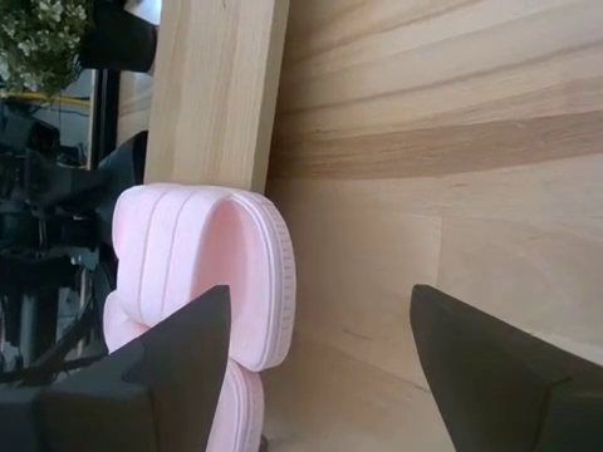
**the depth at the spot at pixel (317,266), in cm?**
It's 28.8 cm away.

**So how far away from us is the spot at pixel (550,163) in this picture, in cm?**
The depth is 18.0 cm.

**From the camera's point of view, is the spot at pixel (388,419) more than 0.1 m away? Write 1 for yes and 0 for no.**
1

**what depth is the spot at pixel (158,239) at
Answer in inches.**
Approximately 9.5 in.

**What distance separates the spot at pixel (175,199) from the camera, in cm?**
It's 24.6 cm away.

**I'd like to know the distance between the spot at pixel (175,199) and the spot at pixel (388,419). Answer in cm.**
Roughly 18.3 cm in a straight line.

